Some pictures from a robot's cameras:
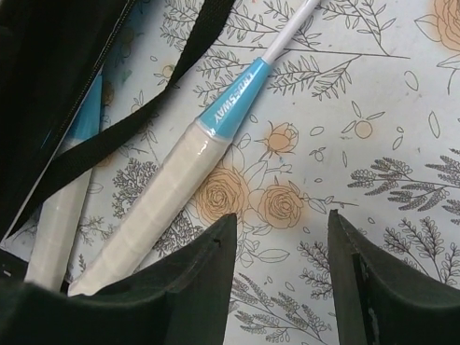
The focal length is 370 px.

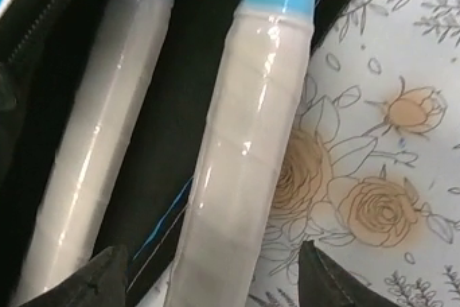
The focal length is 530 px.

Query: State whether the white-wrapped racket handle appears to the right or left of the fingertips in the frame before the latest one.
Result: Left
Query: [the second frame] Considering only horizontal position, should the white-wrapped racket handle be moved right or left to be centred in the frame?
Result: Right
